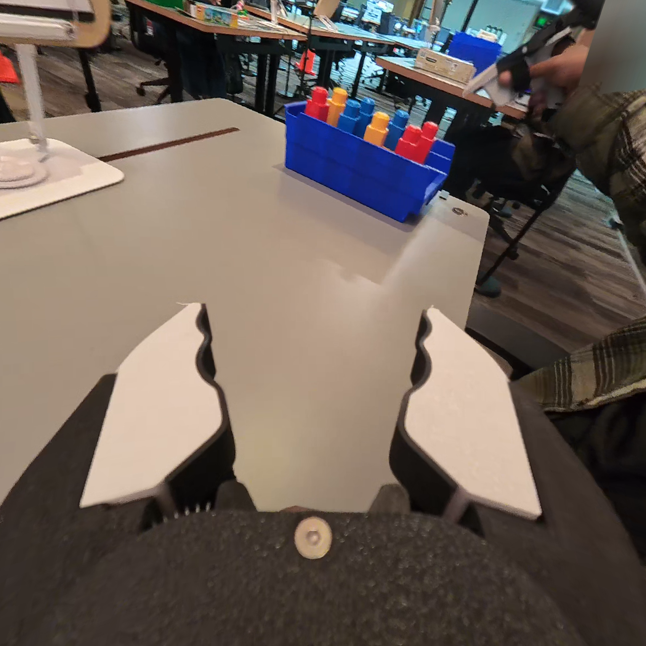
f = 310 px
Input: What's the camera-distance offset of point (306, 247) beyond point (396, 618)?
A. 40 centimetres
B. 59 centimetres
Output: A.
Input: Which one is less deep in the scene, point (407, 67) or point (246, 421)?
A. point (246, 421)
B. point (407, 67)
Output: A.
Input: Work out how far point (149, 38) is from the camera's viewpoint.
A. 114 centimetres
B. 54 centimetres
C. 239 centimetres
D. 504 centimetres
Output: C.
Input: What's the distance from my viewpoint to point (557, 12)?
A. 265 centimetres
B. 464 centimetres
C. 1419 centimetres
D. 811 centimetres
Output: B.
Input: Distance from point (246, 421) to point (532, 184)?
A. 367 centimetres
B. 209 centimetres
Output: B.
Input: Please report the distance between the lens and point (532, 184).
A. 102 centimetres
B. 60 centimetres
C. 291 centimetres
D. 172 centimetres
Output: D.
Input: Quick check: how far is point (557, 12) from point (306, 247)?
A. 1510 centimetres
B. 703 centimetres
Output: B.
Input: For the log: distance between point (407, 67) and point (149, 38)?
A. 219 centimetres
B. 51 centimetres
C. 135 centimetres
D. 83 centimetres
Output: A.
